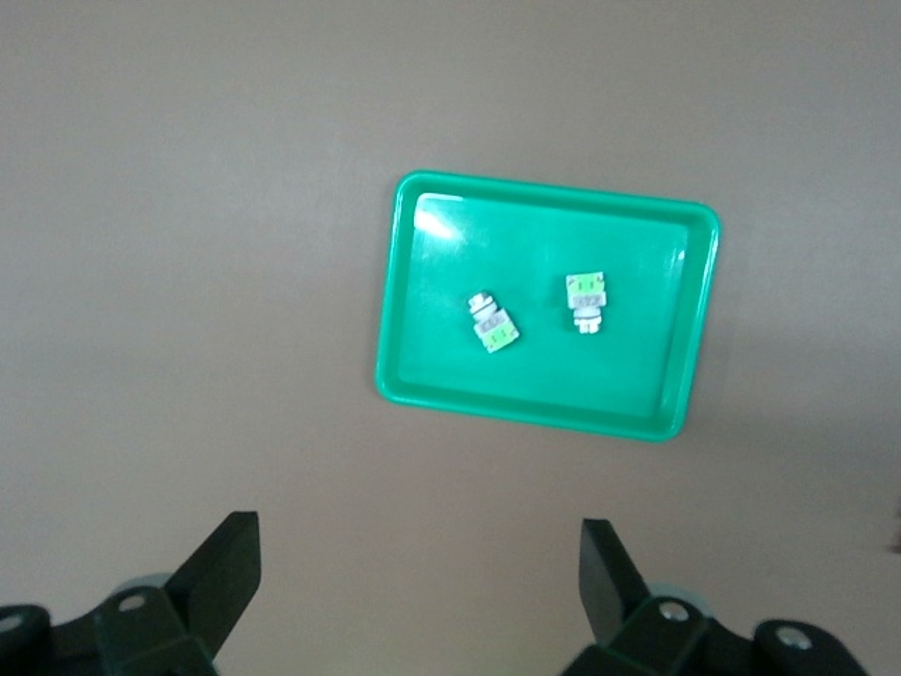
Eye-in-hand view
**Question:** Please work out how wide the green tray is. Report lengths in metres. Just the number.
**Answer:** 0.334

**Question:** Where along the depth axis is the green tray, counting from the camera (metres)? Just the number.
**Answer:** 0.595

